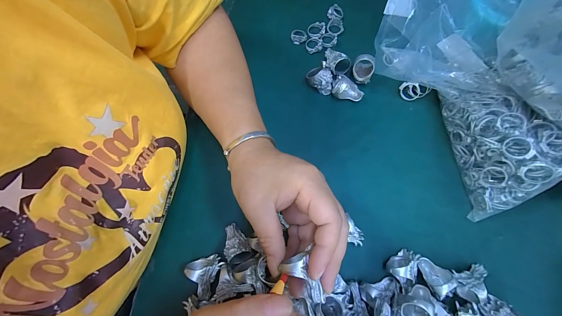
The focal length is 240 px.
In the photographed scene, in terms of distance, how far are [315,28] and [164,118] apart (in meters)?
0.24

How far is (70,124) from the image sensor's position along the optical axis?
0.15m

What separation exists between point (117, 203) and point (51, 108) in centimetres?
8.2

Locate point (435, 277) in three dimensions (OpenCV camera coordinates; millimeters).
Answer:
(150, 117, 233)

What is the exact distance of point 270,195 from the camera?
180 mm

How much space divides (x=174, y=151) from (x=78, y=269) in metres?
0.11

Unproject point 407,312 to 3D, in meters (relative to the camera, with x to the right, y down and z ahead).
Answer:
(0.110, 0.134, 0.207)

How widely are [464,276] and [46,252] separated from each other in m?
0.34

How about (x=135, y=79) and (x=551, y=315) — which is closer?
(x=135, y=79)

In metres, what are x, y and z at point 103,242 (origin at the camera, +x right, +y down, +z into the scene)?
(-0.134, 0.064, 0.181)

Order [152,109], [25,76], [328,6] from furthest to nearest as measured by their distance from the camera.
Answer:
[328,6] > [152,109] > [25,76]

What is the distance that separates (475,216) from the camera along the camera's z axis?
252 mm

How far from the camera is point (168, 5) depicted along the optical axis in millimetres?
179

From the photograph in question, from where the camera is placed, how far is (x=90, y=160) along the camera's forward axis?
0.17m

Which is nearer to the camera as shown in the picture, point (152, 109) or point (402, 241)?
point (152, 109)

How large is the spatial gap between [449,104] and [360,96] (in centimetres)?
9.6

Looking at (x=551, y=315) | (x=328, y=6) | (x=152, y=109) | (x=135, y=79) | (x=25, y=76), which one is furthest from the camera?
(x=328, y=6)

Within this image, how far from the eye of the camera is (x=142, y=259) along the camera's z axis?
216 millimetres

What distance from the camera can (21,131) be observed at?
127mm

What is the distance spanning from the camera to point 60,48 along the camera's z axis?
0.12 metres

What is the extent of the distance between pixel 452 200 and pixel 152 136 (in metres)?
0.31

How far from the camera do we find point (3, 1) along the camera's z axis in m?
0.10
